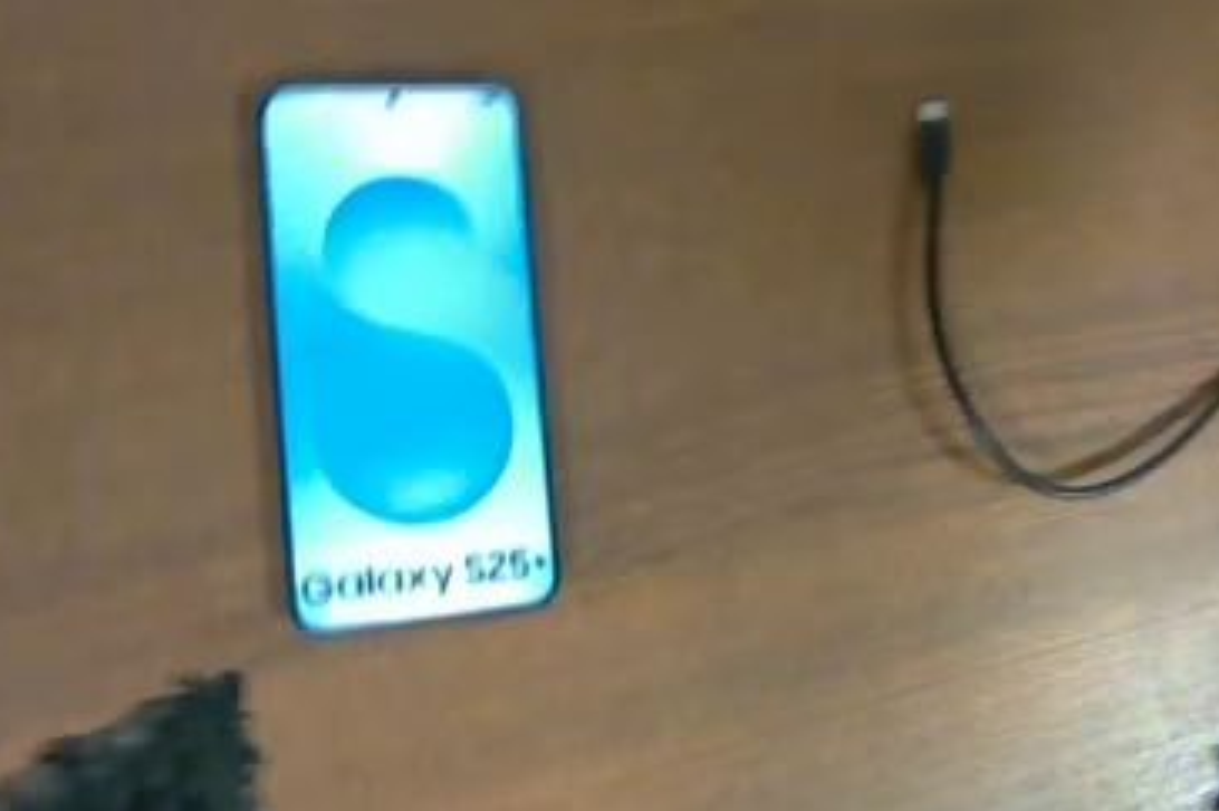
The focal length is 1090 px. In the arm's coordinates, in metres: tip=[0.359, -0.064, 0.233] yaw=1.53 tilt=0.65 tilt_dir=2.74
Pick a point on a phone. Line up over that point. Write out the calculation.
Phone: pixel (420, 541)
Spot straight below the gripper: (545, 599)
Gap right in the picture ≈ -0.037 m
Gap up in the picture ≈ 0.017 m
Picture right, in the arm's axes = (cos(yaw), sin(yaw)) = (cos(1.53), sin(1.53)) = (0.041, 0.999)
Picture up, in the arm's axes = (-sin(yaw), cos(yaw)) = (-0.999, 0.041)
Move = gap right × picture right + gap up × picture up = -0.037 × (0.041, 0.999) + 0.017 × (-0.999, 0.041) = (-0.019, -0.036) m
New position = tip + move = (0.359, -0.064) + (-0.019, -0.036) = (0.340, -0.100) m
Distance to move = √((-0.019)² + (-0.036)²) = 0.041 m
Lined up already (within 0.02 m)? 0.041 ≥ 0.02, so no
